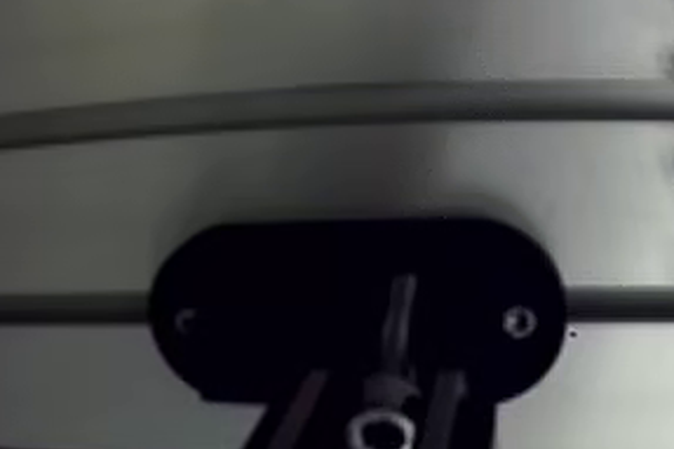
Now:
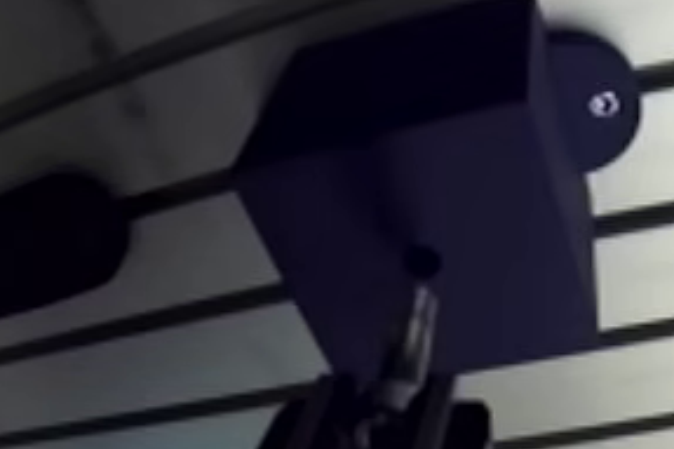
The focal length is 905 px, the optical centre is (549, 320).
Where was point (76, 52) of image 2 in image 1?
[639, 54]
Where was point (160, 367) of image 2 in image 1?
out of view
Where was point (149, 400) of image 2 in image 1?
out of view
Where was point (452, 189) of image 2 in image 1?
out of view
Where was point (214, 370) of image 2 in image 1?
out of view
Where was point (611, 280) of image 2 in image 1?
out of view
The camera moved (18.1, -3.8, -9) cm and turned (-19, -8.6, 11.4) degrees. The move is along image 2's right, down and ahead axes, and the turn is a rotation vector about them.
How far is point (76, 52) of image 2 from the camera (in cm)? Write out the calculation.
In image 1: (639, 54)
Lens distortion: too large to triangulate
Estimated depth ≈ 25.1 cm
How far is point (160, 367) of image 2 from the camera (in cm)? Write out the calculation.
In image 1: out of view, so can't triangulate
Estimated depth ≈ 34.7 cm
